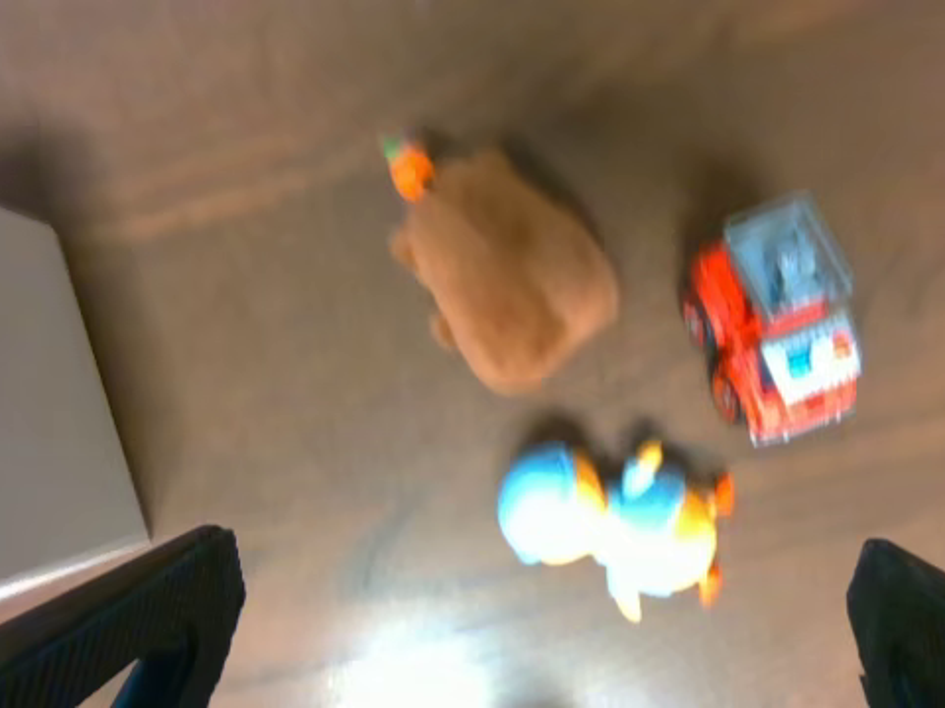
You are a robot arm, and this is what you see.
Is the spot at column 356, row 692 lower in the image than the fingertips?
Yes.
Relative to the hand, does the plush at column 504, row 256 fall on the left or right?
Hmm, left.
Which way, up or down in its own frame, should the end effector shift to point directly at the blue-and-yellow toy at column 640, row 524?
Move the gripper down.
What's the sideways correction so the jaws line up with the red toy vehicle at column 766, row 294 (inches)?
It comes to 3.8 in to the right.
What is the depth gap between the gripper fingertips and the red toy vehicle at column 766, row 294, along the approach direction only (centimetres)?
18.6 cm from the fingertips.
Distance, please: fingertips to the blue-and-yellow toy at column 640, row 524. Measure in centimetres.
roughly 20.9 cm
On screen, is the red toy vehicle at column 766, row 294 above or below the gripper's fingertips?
In the image, the red toy vehicle at column 766, row 294 is above the gripper's fingertips.
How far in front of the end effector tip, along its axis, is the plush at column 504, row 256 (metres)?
About 0.193 m along the axis.
